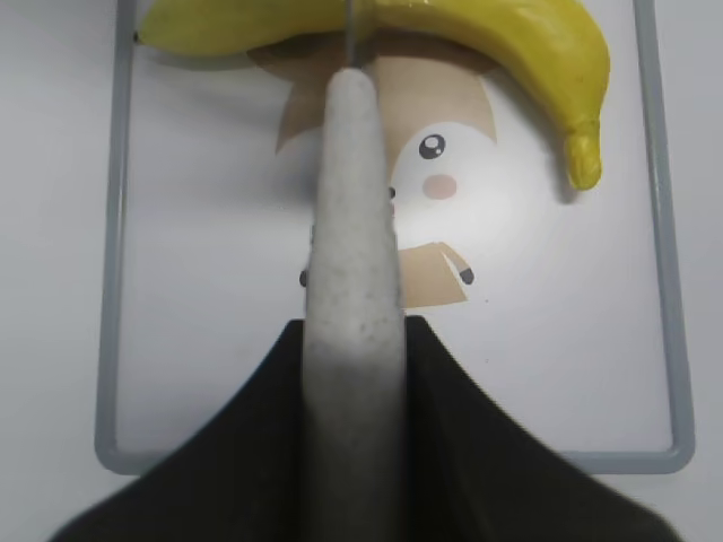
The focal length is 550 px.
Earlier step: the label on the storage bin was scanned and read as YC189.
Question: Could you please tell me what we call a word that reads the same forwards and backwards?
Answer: A palindrome

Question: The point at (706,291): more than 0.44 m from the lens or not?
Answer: no

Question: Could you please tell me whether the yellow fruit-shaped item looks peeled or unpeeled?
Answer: The yellow fruit-shaped item looks unpeeled.

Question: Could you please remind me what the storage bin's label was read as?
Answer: The storage bin's label was read as YC189.

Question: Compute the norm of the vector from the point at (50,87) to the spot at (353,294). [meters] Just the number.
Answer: 0.216

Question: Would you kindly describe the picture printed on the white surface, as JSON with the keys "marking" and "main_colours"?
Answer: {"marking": "cartoon animal", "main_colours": ["brown", "white"]}

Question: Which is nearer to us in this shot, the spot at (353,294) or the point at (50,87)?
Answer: spot at (353,294)

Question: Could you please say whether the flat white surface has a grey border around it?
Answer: Yes, a grey border can be seen around the flat white surface.

